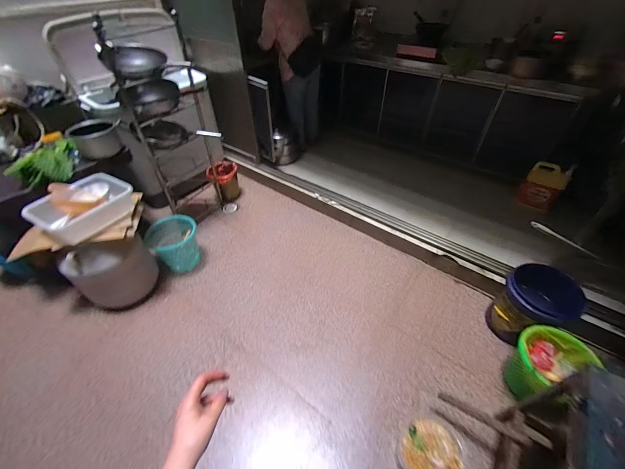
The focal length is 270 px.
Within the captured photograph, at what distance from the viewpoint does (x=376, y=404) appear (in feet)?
4.037

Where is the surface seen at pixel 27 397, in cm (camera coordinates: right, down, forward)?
(-129.4, 74.0, 124.6)

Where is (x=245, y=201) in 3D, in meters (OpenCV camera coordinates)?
(-0.509, -0.248, 2.098)

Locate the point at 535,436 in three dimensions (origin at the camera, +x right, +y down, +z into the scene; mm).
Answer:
(822, 745, 1014)

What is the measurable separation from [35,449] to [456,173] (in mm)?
2915

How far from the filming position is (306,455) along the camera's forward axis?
111.0 centimetres

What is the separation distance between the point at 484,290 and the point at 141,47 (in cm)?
219.4

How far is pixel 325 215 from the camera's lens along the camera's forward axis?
2023mm

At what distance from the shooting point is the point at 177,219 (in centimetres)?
163.9

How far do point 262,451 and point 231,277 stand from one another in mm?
865

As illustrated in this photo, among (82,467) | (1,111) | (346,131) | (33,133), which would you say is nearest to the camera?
(82,467)

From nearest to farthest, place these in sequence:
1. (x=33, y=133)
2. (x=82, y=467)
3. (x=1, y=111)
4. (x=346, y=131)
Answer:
(x=82, y=467), (x=1, y=111), (x=33, y=133), (x=346, y=131)

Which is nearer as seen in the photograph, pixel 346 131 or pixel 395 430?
pixel 395 430

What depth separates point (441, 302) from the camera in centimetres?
157.1

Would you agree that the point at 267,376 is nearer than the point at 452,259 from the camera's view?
Yes

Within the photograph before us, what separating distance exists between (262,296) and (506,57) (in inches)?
82.94

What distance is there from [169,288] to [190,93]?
1094 mm

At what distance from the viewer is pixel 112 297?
57.43 inches

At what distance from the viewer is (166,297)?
1.547 meters

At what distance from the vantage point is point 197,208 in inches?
76.77

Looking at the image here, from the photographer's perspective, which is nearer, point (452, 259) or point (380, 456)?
point (380, 456)

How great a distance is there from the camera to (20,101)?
149.0 cm

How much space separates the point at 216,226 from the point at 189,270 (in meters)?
0.376
